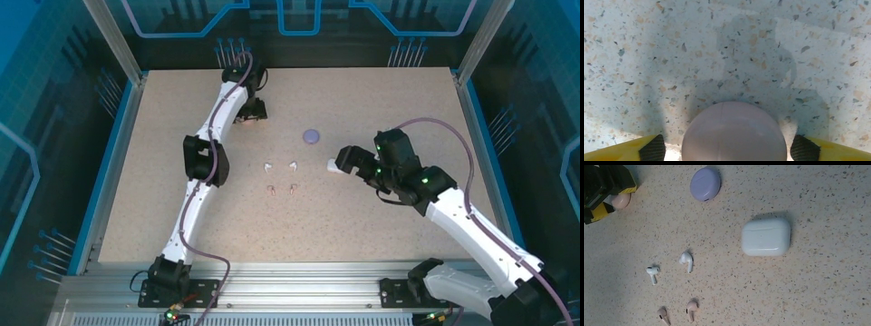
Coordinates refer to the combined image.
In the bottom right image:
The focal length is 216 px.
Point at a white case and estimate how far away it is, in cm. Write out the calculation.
Location: (766, 236)
Opposite edges: (741, 236), (790, 236)
Size in the image = 790 - 741 = 49 px
True size ≈ 5.8 cm
Depth = focal length · true size / size in the image = 216 · 5.8 / 49 = 25.6 cm
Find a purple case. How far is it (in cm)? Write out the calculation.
Location: (704, 183)
Opposite edges: (705, 166), (705, 201)
Size in the image = 201 - 166 = 35 px
True size ≈ 4.9 cm
Depth = focal length · true size / size in the image = 216 · 4.9 / 35 = 30.2 cm
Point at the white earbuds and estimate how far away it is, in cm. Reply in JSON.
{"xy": [686, 257], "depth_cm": 32.9}
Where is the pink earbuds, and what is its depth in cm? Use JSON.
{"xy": [693, 310], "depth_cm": 32.0}
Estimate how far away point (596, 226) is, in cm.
51.4
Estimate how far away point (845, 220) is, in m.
0.224
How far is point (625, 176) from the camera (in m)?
0.391
